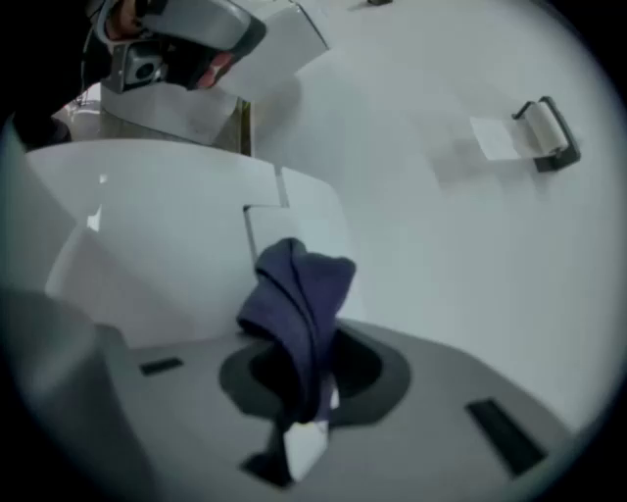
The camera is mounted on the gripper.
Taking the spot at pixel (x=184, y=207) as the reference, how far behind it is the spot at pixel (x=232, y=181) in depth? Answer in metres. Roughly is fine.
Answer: 0.03 metres
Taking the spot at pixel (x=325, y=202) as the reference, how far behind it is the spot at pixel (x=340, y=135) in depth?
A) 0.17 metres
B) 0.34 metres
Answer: A)
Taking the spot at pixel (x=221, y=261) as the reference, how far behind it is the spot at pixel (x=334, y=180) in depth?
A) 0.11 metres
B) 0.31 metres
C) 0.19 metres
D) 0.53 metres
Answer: B)
